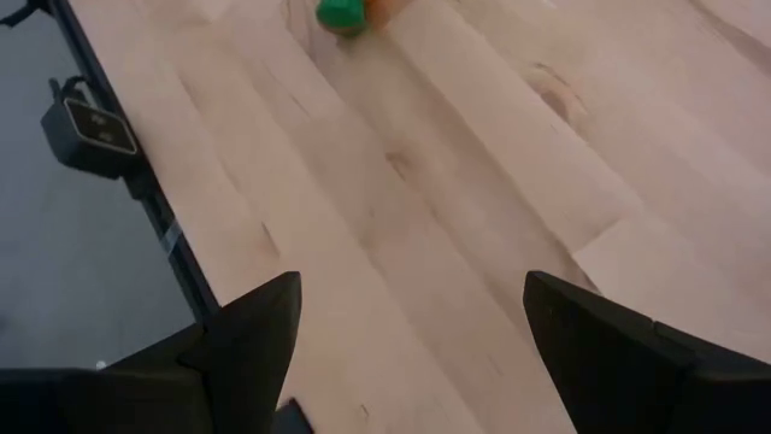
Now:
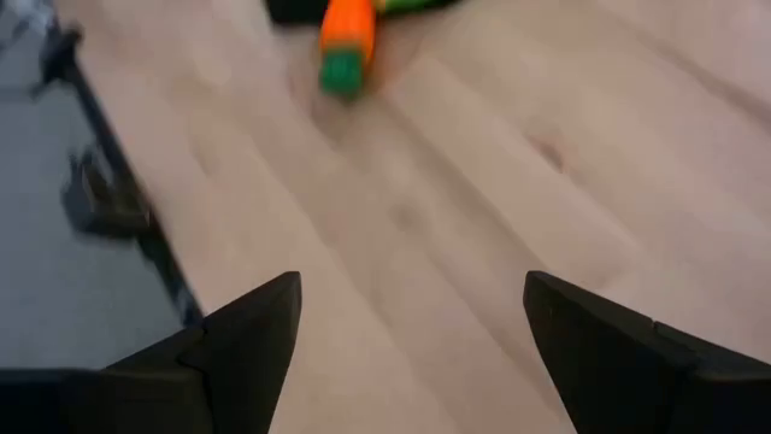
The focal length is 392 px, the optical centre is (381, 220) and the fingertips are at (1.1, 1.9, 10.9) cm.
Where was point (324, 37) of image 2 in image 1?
out of view
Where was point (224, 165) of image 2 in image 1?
[216, 101]
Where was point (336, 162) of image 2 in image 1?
[333, 101]
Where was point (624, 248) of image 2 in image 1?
[623, 201]
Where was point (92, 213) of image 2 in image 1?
[75, 142]
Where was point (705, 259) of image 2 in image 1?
[703, 215]
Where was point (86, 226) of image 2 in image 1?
[68, 155]
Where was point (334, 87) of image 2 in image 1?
[333, 21]
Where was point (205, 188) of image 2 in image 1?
[195, 124]
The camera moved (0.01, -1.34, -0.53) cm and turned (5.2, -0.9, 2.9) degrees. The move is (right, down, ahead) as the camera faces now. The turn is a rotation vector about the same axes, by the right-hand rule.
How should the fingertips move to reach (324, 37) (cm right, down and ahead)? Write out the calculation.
In image 1: out of view, so can't triangulate
Depth ≈ 26.1 cm
Right of the camera = (x - centre x) * depth / focal length = (324 - 381) * 26.1 / 392 = -3.8 cm
Down from the camera = (y - centre y) * depth / focal length = (37 - 220) * 26.1 / 392 = -12.2 cm
From the fingertips = (right, down, depth) - fingertips = (-3.8, -12.2, 26.1) - (1.1, 1.9, 10.9) = (-4.9, -14.1, 15.2) cm
Would the fingertips close on that exact spot? no
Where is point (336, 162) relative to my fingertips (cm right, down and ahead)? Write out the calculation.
In image 1: (333, 101)
Lens distortion: small
Without the rotation = (333, 101) rotated by (-5.2, 0.9, -2.9) degrees = (335, 141)
Shift in y = 141 - 162 = -21 px
Pixels from centre = 141 - 220 = -79 px
Depth = (focal length * move down - pixels from centre * move ahead) / shift = (392 * (-1.34) - (-79) * (-0.53)) / (-21) = (-525.28 - 41.87) / (-21) = -567.15 / (-21) = 27.0 cm
Right of the camera = (x - centre x) * depth / focal length = (336 - 381) * 27.0 / 392 = -3.1 cm
Down from the camera = (y - centre y) * depth / focal length = (162 - 220) * 27.0 / 392 = -4.0 cm
From the fingertips = (right, down, depth) - fingertips = (-3.1, -4.0, 27.0) - (1.1, 1.9, 10.9) = (-4.2, -5.9, 16.1) cm
Would the fingertips close on that exact spot? no
